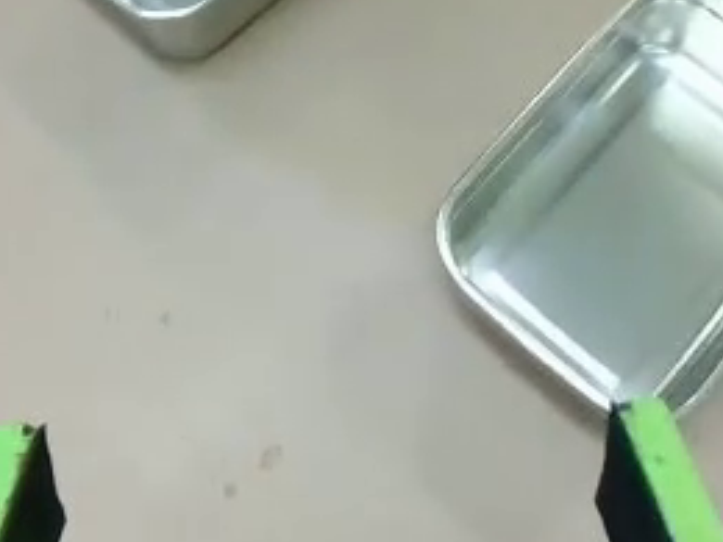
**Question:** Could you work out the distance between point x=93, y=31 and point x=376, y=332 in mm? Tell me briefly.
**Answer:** Looks like 210 millimetres.

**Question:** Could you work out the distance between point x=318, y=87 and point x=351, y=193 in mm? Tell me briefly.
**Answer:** Looks like 57 millimetres.

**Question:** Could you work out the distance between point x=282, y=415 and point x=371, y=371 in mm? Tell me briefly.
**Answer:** Looks like 42 millimetres.

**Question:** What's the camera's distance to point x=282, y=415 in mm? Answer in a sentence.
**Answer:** Its depth is about 425 millimetres.

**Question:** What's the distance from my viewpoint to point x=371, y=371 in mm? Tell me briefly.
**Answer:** Approximately 430 millimetres.

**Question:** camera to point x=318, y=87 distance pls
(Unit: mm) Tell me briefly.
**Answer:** 470 millimetres, roughly.

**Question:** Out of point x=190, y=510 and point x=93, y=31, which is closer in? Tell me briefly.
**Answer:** Closer: point x=190, y=510

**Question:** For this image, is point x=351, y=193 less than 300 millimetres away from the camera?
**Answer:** nope

